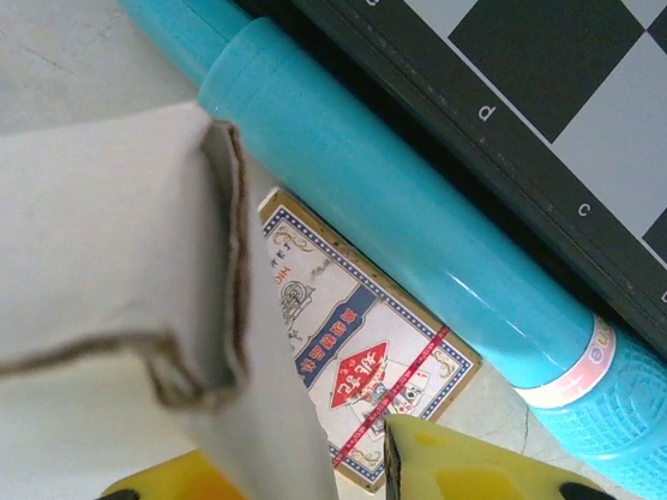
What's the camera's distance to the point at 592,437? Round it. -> About 14 centimeters.
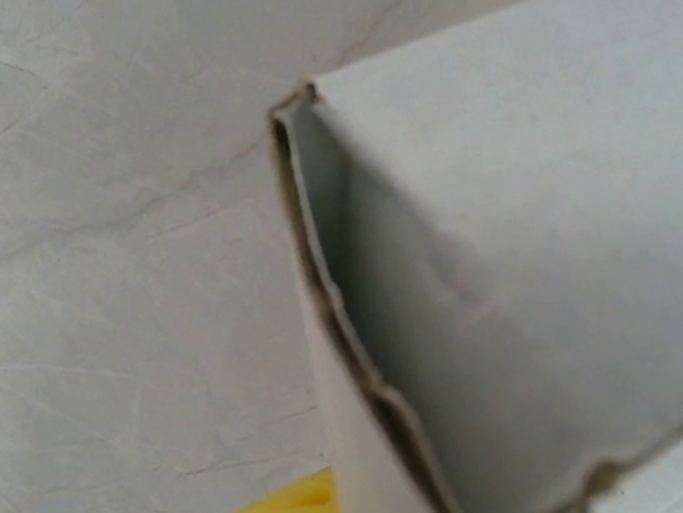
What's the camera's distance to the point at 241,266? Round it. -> About 26 centimeters.
